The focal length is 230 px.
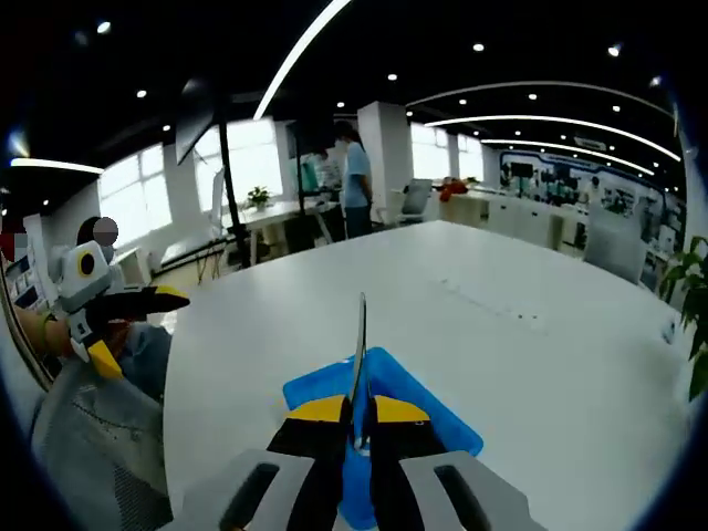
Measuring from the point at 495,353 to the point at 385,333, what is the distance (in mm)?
177

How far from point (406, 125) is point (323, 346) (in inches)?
178.58

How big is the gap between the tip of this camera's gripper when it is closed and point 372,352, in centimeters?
13.7

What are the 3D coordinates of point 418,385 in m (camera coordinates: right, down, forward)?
(0.059, 0.097, 0.205)

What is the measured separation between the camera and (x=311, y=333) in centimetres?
38.2

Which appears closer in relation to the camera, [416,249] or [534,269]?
[534,269]

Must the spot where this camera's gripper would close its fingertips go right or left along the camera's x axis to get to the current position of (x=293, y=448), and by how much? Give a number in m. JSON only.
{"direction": "left", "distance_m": 0.024}

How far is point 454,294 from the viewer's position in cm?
45.6

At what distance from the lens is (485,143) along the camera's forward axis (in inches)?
202.01

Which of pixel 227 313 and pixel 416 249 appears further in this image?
pixel 416 249

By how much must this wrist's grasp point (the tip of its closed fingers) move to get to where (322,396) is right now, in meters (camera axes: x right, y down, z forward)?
(-0.043, 0.065, 0.115)

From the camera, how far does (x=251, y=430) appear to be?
0.696 ft

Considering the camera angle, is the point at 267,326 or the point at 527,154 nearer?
the point at 267,326

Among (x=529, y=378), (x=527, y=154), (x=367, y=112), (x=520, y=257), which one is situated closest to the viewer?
(x=529, y=378)

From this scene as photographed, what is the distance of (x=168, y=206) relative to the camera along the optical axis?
3.090 metres

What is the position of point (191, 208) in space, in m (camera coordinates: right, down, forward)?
(-3.073, -1.409, 3.380)

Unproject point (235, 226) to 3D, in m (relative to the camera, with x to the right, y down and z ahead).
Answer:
(-0.486, -0.231, 0.819)

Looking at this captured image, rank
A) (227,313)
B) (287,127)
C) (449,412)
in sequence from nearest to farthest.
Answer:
(449,412) < (227,313) < (287,127)

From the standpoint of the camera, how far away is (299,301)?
48.7 cm

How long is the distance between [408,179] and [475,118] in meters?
2.298

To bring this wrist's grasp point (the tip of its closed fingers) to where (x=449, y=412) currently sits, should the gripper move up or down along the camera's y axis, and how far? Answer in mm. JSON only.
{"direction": "down", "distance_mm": 50}

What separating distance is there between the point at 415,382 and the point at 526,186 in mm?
5774

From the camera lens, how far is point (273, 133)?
358.4 cm

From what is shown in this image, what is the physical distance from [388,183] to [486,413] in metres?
4.144

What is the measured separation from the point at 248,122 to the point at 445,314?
4.735 meters

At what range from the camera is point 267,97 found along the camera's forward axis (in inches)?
94.19

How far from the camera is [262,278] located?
2.043ft
